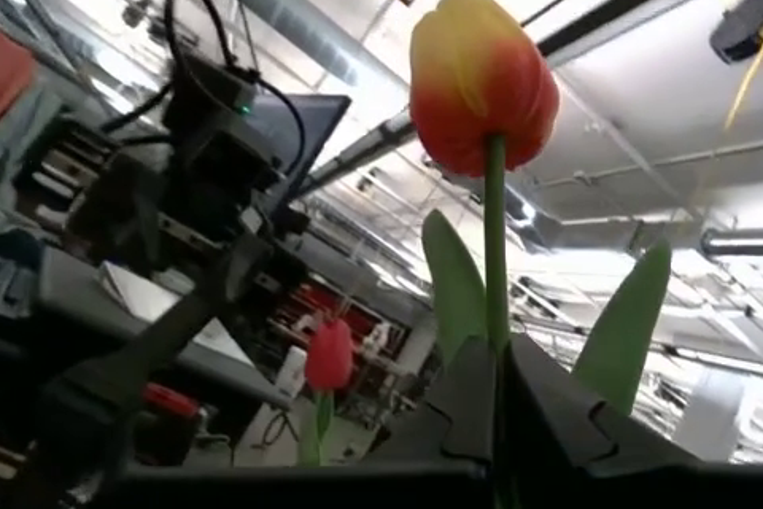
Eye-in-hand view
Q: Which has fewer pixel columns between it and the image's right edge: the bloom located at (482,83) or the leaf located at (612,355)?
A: the leaf
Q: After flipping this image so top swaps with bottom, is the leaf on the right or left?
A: right
